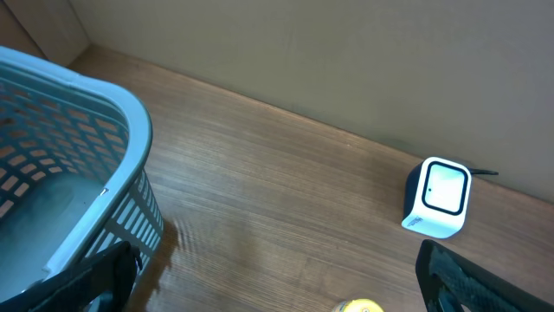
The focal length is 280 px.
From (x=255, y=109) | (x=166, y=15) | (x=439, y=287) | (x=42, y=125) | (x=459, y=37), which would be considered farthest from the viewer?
(x=255, y=109)

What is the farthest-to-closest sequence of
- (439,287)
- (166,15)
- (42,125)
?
(166,15) > (42,125) > (439,287)

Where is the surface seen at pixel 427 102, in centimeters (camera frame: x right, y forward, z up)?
(27.0, 50.2, 9.7)

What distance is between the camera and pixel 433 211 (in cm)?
47.6

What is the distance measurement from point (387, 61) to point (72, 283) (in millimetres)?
497

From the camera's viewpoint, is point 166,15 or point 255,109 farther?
point 255,109

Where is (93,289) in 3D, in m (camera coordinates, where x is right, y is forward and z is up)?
(-0.050, 0.075, -0.036)

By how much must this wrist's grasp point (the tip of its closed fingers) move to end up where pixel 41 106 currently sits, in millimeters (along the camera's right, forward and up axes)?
(-264, 218, 91)

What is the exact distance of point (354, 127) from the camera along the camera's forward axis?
0.622m

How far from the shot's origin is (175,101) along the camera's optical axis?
618mm

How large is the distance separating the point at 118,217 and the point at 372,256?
40.8cm

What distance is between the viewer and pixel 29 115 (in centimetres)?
34.2

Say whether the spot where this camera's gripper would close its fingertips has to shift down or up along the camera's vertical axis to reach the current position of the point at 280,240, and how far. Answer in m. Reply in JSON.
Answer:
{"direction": "down", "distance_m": 0.112}

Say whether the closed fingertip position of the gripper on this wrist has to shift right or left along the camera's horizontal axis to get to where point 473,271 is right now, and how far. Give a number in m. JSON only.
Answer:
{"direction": "right", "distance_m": 0.050}

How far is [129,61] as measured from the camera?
2.185 feet

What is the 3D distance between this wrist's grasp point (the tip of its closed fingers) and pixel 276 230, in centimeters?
41.5

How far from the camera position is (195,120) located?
0.600 meters

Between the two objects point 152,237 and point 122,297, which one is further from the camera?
point 152,237

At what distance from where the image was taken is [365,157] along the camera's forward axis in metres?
0.594

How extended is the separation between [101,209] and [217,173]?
1.100 feet

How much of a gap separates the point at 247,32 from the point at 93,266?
50.5cm

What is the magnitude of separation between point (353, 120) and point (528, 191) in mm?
404

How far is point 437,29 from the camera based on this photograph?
1.296ft

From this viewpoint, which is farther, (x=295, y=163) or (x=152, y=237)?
(x=295, y=163)

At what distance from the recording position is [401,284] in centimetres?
47.2

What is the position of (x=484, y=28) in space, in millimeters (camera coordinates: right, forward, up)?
(278, 373, 173)

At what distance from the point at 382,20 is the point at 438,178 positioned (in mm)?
281
